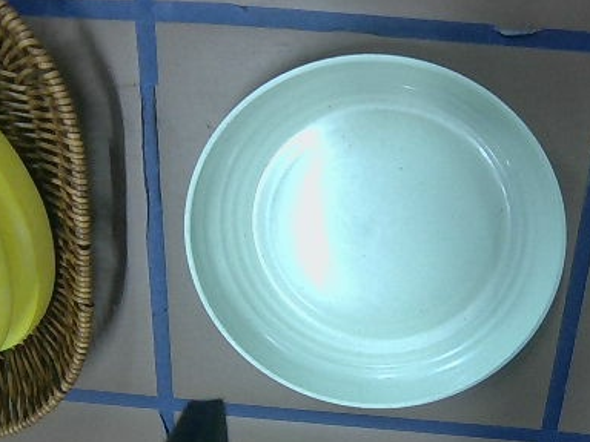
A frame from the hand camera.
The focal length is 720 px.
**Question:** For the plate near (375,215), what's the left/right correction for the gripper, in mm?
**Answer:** Left by 24mm

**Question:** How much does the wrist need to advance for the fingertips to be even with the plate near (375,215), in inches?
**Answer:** 9.1in

